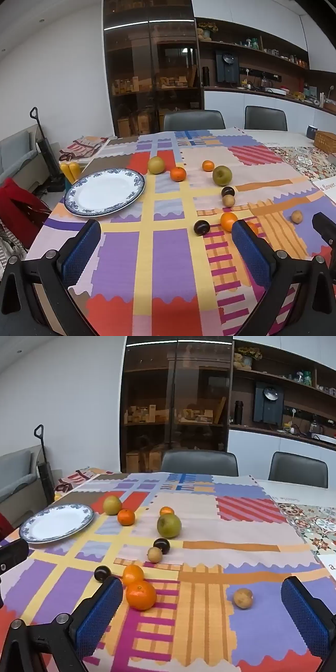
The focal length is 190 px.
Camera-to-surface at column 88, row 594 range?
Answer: ~247 mm
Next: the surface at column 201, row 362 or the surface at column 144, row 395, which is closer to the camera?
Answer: The surface at column 201, row 362
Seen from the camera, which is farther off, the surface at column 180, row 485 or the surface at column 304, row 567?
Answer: The surface at column 180, row 485
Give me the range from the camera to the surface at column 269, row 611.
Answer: ~202 mm
